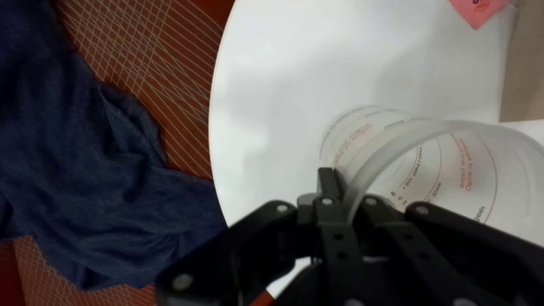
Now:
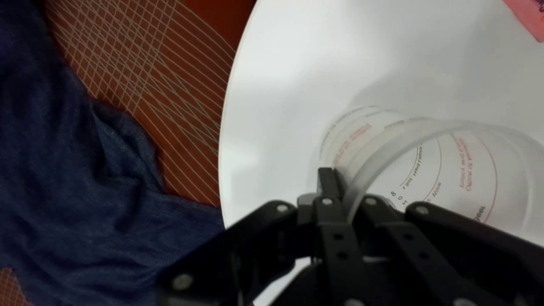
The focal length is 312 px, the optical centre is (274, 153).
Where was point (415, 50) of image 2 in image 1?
[370, 39]
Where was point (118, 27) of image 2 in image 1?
[122, 16]
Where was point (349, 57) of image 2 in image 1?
[316, 45]
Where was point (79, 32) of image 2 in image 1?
[86, 21]
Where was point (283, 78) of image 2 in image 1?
[262, 63]
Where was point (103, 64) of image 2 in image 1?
[108, 50]
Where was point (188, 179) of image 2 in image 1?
[188, 156]
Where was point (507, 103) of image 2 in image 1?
[448, 83]
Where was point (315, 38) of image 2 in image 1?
[287, 29]
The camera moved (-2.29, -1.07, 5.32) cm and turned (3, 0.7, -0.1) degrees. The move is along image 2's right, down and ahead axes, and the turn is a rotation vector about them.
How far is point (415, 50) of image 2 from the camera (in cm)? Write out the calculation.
Same point in image 1: (370, 39)
Lens distortion: small
Without the rotation = (370, 39) rotated by (-3, -0.7, 0.1) degrees = (364, 58)
Shift in x = 364 - 415 = -51 px
Pixels from centre = 364 - 274 = 90 px
Depth = (focal length * move right - pixels from centre * move ahead) / shift = (312 * (-2.29) - 90 * 5.32) / (-51) = (-714.48 - 478.8) / (-51) = -1193.28 / (-51) = 23.4 cm
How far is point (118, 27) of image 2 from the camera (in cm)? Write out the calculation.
Same point in image 1: (122, 16)
Lens distortion: small
Without the rotation = (122, 16) rotated by (-3, -0.7, 0.1) degrees = (121, 34)
Shift in y = 34 - 27 = 7 px, too small to triangulate
Estimated depth: about 49.7 cm
